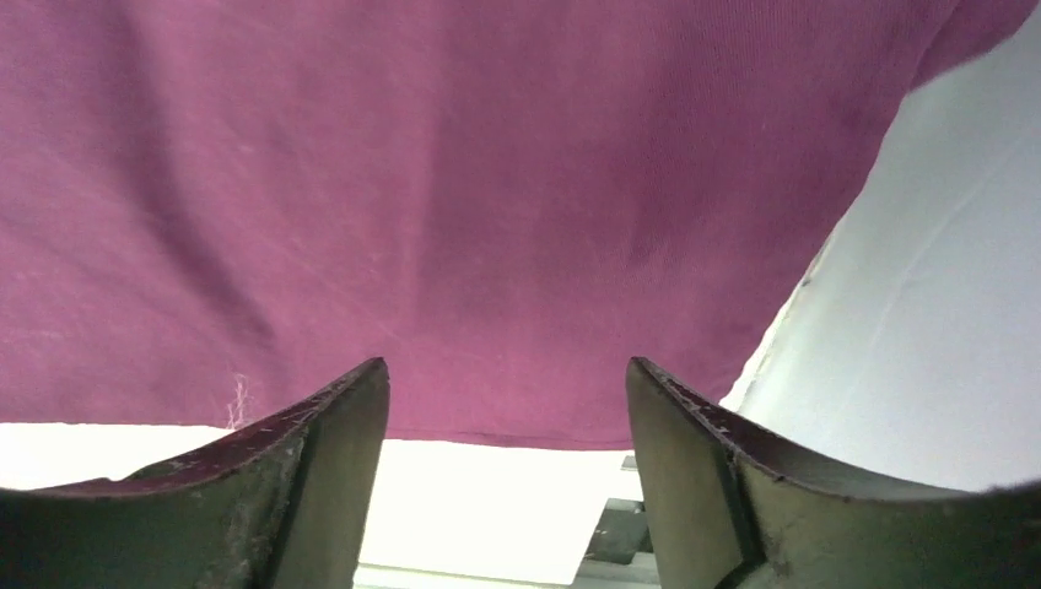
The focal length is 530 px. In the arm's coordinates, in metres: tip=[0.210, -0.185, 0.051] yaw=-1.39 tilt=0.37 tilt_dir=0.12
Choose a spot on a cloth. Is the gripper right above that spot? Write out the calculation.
Cloth: at (503, 193)
Spot straight below the gripper: (506, 313)
Error right in the picture: about -0.001 m
Error up in the picture: about 0.042 m
Picture right, in the arm's axes = (cos(yaw), sin(yaw)) = (cos(-1.39), sin(-1.39)) = (0.180, -0.984)
Picture up, in the arm's axes = (-sin(yaw), cos(yaw)) = (0.984, 0.180)
Move = error right * picture right + error up * picture up = -0.001 * (0.180, -0.984) + 0.042 * (0.984, 0.180) = (0.041, 0.009) m
Goal = tip + move = (0.210, -0.185) + (0.041, 0.009) = (0.251, -0.176) m
Distance to move = sqrt(0.041^2 + 0.009^2) = 0.042 m
Lined up (within 0.02 m)? 0.042 >= 0.02, so no
